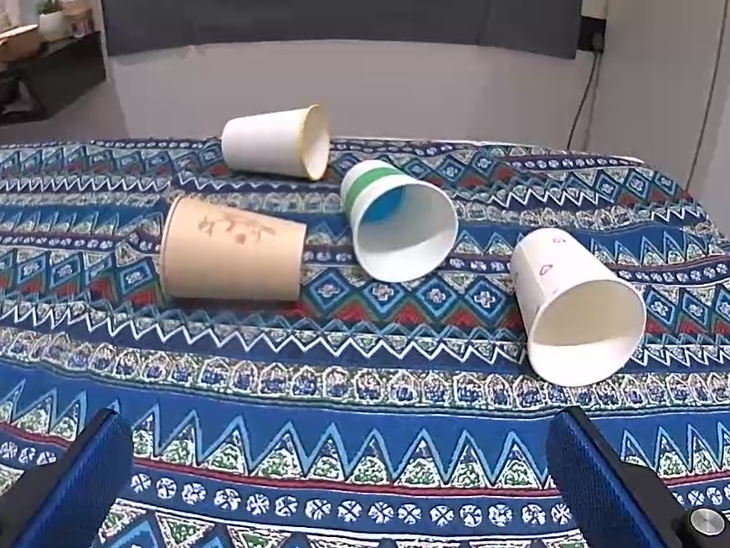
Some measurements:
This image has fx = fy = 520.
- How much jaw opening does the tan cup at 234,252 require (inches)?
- 2.4 in
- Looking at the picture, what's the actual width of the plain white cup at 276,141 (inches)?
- 2.5 in
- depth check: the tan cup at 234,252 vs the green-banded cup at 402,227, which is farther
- The green-banded cup
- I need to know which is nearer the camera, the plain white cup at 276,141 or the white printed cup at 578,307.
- The white printed cup
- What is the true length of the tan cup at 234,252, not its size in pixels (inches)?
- 3.5 in
